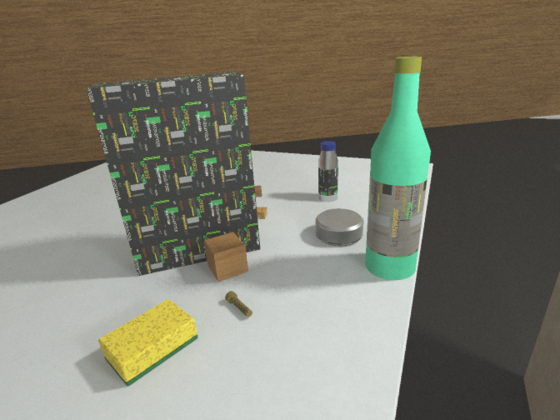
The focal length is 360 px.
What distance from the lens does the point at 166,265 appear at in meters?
0.589

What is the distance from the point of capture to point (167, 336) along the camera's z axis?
41.8cm

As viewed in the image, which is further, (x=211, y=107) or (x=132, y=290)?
(x=132, y=290)

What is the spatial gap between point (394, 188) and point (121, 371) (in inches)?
15.15

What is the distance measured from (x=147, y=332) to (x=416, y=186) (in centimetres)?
37.7

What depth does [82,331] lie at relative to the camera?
478 mm

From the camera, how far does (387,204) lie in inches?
19.19

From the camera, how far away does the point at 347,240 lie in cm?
61.9

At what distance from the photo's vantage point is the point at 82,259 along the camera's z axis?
0.638 m

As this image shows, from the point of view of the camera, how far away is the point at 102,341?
0.416 m

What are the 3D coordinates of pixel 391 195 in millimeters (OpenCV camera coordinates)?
(147, -19, 480)

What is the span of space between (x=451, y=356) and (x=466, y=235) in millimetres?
893

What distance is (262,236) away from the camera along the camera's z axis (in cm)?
67.4

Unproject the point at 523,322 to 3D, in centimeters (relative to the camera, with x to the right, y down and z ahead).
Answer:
(92.0, 42.5, 136.5)

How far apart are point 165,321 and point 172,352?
3.6 centimetres

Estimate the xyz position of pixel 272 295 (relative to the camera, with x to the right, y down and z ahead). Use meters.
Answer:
(-0.010, 0.122, 0.520)

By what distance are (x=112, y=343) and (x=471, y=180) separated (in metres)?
2.739

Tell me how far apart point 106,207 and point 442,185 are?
2.331m

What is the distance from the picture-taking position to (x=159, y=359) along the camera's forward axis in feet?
1.368
